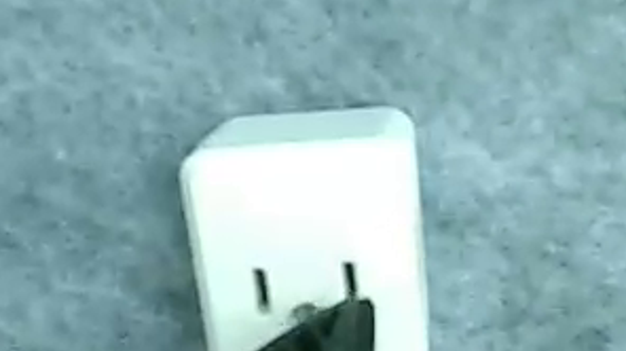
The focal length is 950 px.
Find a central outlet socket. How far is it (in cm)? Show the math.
Location: (305, 252)
Edge pixels: (200, 298), (425, 280)
Size in the image = √((425 - 200)² + (298 - 280)²) = 226 px
Actual size ≈ 3.1 cm
Distance from the camera = focal length · actual size / size in the image = 950 · 3.1 / 226 = 13.0 cm
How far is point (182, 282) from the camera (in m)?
0.147
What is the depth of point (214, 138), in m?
0.130
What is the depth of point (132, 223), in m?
0.143
